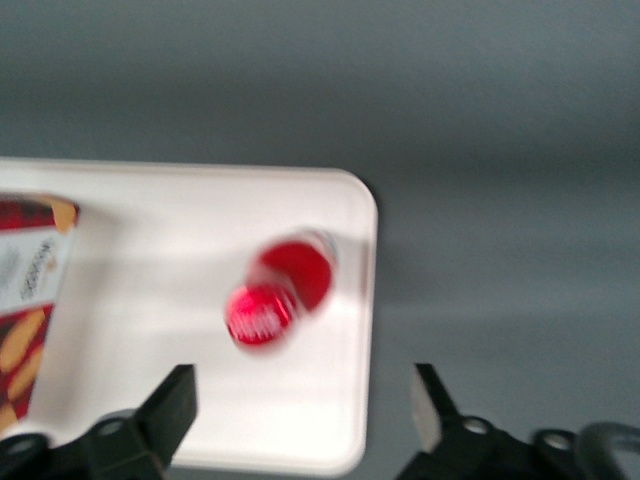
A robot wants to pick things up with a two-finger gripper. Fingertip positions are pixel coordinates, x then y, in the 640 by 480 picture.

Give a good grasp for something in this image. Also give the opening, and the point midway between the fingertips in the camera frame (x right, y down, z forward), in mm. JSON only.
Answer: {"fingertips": [[225, 275], [315, 329]], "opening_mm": 49, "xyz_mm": [-25, 29, 179]}

